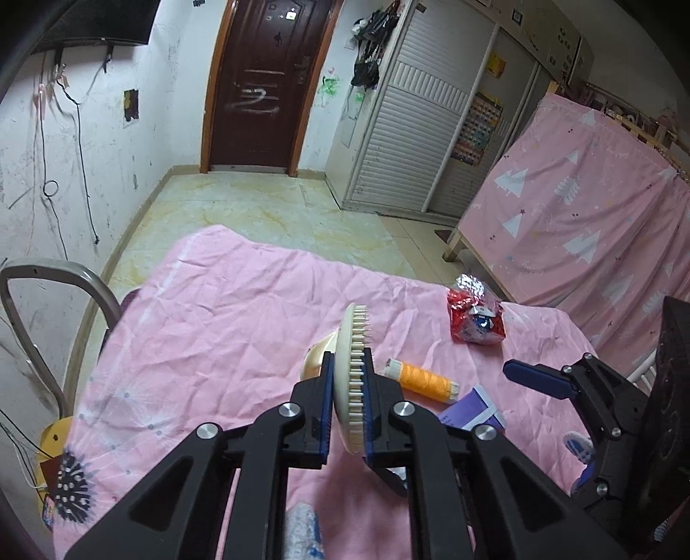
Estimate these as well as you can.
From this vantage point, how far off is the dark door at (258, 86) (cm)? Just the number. 157.8
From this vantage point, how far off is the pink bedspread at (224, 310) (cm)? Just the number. 17.7
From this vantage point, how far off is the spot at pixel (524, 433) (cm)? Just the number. 16.5
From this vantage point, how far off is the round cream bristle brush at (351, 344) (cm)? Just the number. 10.6
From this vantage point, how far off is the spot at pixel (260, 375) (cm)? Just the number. 15.2
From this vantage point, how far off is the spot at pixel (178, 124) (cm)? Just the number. 152.9
